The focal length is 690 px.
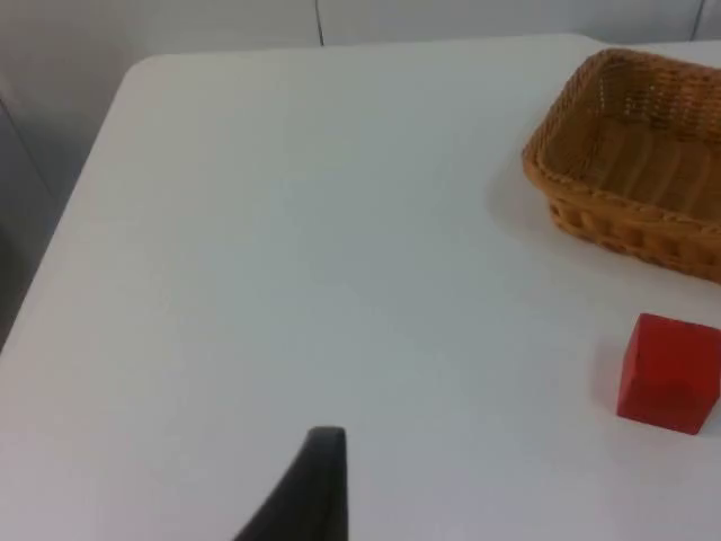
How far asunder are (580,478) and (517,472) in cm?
3.7

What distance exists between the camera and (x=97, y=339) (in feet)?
1.68

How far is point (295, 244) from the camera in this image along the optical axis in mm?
563

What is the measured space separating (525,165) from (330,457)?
0.44 m

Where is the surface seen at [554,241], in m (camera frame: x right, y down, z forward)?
(0.149, -0.033, 0.545)

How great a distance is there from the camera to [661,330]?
0.42 meters

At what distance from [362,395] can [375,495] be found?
2.80 inches

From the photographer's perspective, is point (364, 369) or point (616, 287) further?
point (616, 287)

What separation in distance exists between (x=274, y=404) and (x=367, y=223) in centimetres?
18.1

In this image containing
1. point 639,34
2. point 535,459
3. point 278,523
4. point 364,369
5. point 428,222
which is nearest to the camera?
point 278,523

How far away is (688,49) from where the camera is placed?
0.70 meters

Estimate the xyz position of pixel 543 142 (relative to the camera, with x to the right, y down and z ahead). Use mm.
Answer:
(134, -105, 520)

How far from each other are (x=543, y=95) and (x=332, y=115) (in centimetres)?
20.5

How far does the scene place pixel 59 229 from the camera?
59.5 cm

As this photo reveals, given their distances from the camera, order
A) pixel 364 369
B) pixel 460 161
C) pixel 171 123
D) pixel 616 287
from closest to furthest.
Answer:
pixel 364 369
pixel 616 287
pixel 460 161
pixel 171 123

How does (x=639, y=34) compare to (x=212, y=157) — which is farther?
(x=639, y=34)

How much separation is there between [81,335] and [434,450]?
0.27 m

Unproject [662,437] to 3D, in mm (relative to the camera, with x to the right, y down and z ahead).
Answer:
(184, 96, 431)

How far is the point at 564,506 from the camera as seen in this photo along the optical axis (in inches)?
16.02

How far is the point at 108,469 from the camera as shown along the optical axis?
17.41 inches

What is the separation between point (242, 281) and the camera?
54.1cm

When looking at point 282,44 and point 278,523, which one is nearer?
point 278,523

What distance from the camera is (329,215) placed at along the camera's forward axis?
1.912 ft
